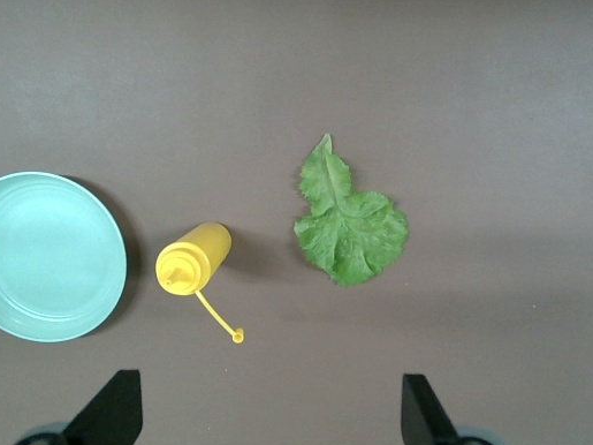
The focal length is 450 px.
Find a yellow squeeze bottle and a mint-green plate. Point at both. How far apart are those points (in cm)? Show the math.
Yellow squeeze bottle: pixel (190, 259), depth: about 37.5 cm
Mint-green plate: pixel (39, 248), depth: about 52.0 cm
Offset in the image plane: about 21.5 cm
Depth offset = 52.0 - 37.5 = 14.5 cm
Straight-line distance = sqrt(offset in the image plane^2 + depth offset^2) = sqrt(21.5^2 + 14.5^2) = 25.9 cm
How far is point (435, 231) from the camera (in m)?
0.518
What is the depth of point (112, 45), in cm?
49.0
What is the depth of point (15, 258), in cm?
52.2
